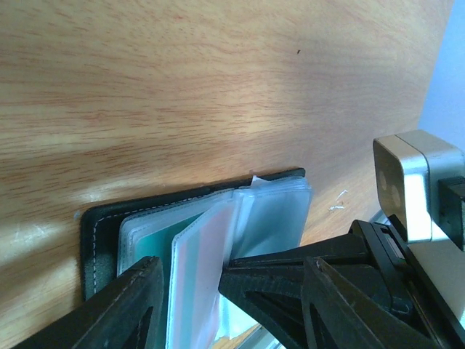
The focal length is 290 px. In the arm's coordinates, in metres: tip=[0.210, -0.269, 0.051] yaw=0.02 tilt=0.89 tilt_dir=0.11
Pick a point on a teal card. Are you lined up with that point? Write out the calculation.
Teal card: at (156, 243)
Going straight down, the gripper lands at: (184, 245)
Offset right in the picture ≈ -0.008 m
Offset up in the picture ≈ 0.002 m
Picture right, in the arm's axes = (cos(yaw), sin(yaw)) = (cos(0.02), sin(0.02)) = (1.000, 0.020)
Picture up, in the arm's axes = (-sin(yaw), cos(yaw)) = (-0.020, 1.000)
Move = offset right × picture right + offset up × picture up = -0.008 × (1.000, 0.020) + 0.002 × (-0.020, 1.000) = (-0.008, 0.002) m
Goal = tip + move = (0.210, -0.269) + (-0.008, 0.002) = (0.202, -0.267) m
Distance to move = √((-0.008)² + 0.002²) = 0.008 m
Lined up (within 0.02 m)? 0.008 < 0.02, so yes
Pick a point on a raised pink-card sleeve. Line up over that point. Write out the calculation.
Raised pink-card sleeve: at (200, 269)
Going straight down, the gripper lands at: (184, 245)
Offset right in the picture ≈ 0.011 m
Offset up in the picture ≈ -0.021 m
Picture right, in the arm's axes = (cos(yaw), sin(yaw)) = (cos(0.02), sin(0.02)) = (1.000, 0.020)
Picture up, in the arm's axes = (-sin(yaw), cos(yaw)) = (-0.020, 1.000)
Move = offset right × picture right + offset up × picture up = 0.011 × (1.000, 0.020) + (-0.021) × (-0.020, 1.000) = (0.011, -0.021) m
Goal = tip + move = (0.210, -0.269) + (0.011, -0.021) = (0.221, -0.290) m
Distance to move = √(0.011² + (-0.021)²) = 0.024 m
Lined up before the move (within 0.02 m)? 0.024 ≥ 0.02, so no
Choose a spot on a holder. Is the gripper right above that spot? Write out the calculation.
Holder: at (98, 232)
Going straight down, the gripper lands at: (184, 245)
Offset right in the picture ≈ -0.025 m
Offset up in the picture ≈ 0.011 m
Picture right, in the arm's axes = (cos(yaw), sin(yaw)) = (cos(0.02), sin(0.02)) = (1.000, 0.020)
Picture up, in the arm's axes = (-sin(yaw), cos(yaw)) = (-0.020, 1.000)
Move = offset right × picture right + offset up × picture up = -0.025 × (1.000, 0.020) + 0.011 × (-0.020, 1.000) = (-0.025, 0.010) m
Goal = tip + move = (0.210, -0.269) + (-0.025, 0.010) = (0.185, -0.259) m
Distance to move = √((-0.025)² + 0.010²) = 0.027 m
Lined up (within 0.02 m)? 0.027 ≥ 0.02, so no
